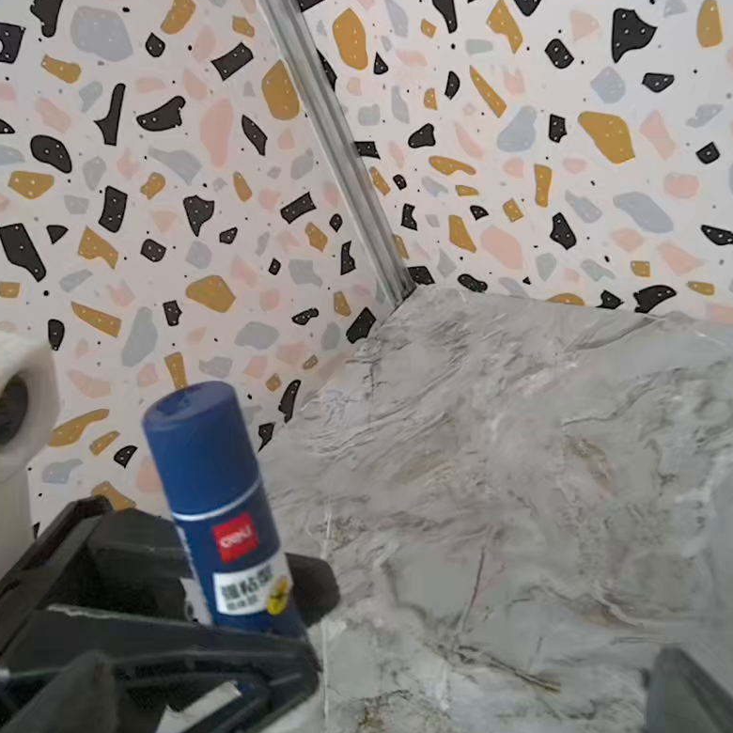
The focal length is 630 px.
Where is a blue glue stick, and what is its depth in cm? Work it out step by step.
Position in the image: (197, 435)
Edges: (182, 389), (259, 631)
Span in pixels = sqrt((259 - 182)**2 + (631 - 389)**2) = 254 px
Physical span ~ 6.6 cm
Depth = focal length * physical span / span in pixels = 630 * 6.6 / 254 = 16.4 cm
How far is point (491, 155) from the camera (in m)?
0.721
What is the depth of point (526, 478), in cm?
56.5
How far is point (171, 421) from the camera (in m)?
0.160
